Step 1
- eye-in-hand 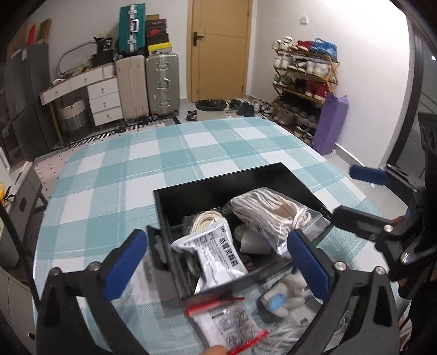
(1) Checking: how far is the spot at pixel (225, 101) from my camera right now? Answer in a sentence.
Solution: The spot at pixel (225, 101) lies at roughly 1.21 m from the camera.
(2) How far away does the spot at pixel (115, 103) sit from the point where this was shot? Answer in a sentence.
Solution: The distance from the camera to the spot at pixel (115, 103) is 1.36 m.
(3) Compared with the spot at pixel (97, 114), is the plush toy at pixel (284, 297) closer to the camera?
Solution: Yes.
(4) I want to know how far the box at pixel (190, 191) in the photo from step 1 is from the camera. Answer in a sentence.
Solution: The range from the camera to the box at pixel (190, 191) in the photo from step 1 is 0.19 m.
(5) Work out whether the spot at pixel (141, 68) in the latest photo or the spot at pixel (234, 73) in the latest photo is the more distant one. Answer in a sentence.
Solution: Between the spot at pixel (141, 68) in the latest photo and the spot at pixel (234, 73) in the latest photo, the object deeper in the scene is the spot at pixel (234, 73) in the latest photo.
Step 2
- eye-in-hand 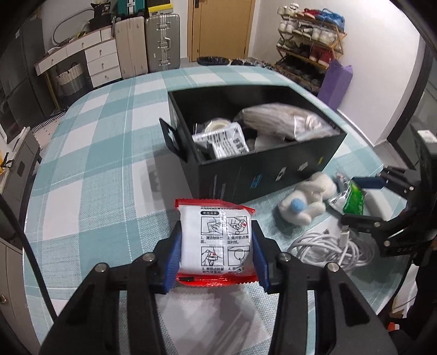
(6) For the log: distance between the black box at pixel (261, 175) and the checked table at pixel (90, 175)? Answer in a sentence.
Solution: The 3D distance between the black box at pixel (261, 175) and the checked table at pixel (90, 175) comes to 0.21 m.
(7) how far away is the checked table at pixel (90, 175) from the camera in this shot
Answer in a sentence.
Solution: From the look of it, the checked table at pixel (90, 175) is 0.17 m from the camera.
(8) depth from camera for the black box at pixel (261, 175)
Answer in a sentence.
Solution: Along the camera's viewing axis, the black box at pixel (261, 175) is 0.13 m out.
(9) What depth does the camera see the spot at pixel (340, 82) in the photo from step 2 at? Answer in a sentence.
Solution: The camera is separated from the spot at pixel (340, 82) in the photo from step 2 by 0.89 m.
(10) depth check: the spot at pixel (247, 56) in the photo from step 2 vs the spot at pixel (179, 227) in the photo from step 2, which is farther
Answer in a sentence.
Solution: Comparing how far the spot at pixel (247, 56) in the photo from step 2 and the spot at pixel (179, 227) in the photo from step 2 are from the camera, the farther is the spot at pixel (247, 56) in the photo from step 2.
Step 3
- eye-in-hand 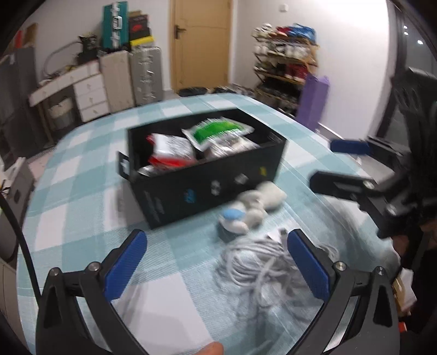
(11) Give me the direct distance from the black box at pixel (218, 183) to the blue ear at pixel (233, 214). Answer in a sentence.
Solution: The straight-line distance between the black box at pixel (218, 183) and the blue ear at pixel (233, 214) is 0.04 m.
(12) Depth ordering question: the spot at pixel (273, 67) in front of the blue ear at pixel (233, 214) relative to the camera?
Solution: No.
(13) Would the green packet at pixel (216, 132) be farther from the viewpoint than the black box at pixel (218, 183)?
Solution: Yes.
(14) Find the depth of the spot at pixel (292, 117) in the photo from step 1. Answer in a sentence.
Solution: The distance from the camera to the spot at pixel (292, 117) in the photo from step 1 comes out to 1.59 m.
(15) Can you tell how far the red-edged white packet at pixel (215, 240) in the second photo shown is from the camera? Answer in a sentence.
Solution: The range from the camera to the red-edged white packet at pixel (215, 240) in the second photo shown is 0.10 m.
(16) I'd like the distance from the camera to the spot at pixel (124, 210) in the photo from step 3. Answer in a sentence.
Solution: Measured from the camera, the spot at pixel (124, 210) in the photo from step 3 is 0.19 m away.
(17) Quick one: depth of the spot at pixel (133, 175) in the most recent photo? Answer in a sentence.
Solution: Measured from the camera, the spot at pixel (133, 175) in the most recent photo is 0.13 m away.
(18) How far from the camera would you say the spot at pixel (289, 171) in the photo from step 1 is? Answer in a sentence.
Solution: The distance between the lens and the spot at pixel (289, 171) in the photo from step 1 is 0.21 m.
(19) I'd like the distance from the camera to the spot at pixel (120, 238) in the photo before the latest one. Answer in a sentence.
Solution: Relative to the camera, the spot at pixel (120, 238) in the photo before the latest one sits at a depth of 0.13 m.
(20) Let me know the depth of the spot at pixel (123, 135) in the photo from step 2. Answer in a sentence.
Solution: The camera sees the spot at pixel (123, 135) in the photo from step 2 at a depth of 0.22 m.
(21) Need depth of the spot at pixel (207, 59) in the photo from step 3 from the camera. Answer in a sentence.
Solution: The camera is separated from the spot at pixel (207, 59) in the photo from step 3 by 1.95 m.
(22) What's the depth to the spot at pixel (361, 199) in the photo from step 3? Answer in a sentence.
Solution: In camera coordinates, the spot at pixel (361, 199) in the photo from step 3 has a depth of 0.08 m.
